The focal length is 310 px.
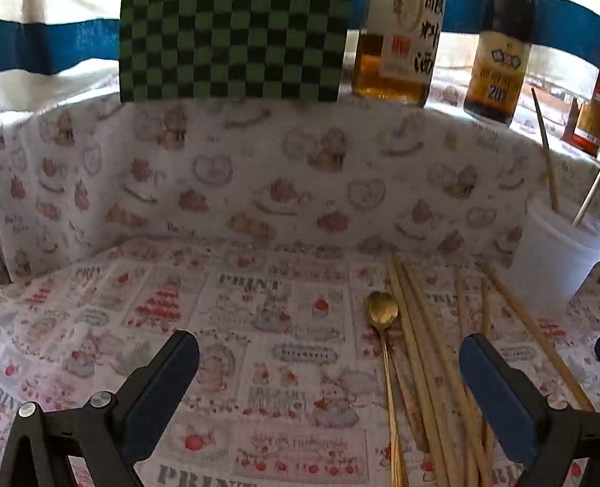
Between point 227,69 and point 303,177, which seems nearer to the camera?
point 227,69

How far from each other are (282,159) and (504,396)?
8.81 inches

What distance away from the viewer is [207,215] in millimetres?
278

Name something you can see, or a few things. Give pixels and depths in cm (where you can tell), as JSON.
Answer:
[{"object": "desk", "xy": [77, 311], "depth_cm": 21.4}, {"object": "dark bottle", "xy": [505, 34], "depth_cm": 20.4}, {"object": "clear bottle", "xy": [401, 14]}, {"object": "striped cloth", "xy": [26, 9]}, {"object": "gold spoon", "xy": [386, 361], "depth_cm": 19.3}, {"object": "red-capped bottle", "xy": [598, 95]}]

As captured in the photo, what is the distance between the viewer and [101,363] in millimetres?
170

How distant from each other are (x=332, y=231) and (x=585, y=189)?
1.063 ft

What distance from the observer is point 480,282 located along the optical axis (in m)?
0.274

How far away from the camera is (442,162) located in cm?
25.0

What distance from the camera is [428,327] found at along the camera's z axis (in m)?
0.221

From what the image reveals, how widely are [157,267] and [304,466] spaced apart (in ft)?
0.674

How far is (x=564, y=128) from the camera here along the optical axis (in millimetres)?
306

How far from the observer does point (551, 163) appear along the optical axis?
0.235m

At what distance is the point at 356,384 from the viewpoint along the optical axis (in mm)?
181

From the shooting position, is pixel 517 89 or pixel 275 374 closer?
pixel 275 374

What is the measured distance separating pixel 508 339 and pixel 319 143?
23.0 cm

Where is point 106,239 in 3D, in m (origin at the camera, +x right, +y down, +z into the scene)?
(-0.206, -0.005, 0.284)

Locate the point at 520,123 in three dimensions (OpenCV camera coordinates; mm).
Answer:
(290, -163, 312)

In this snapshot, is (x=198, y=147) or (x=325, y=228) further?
(x=325, y=228)
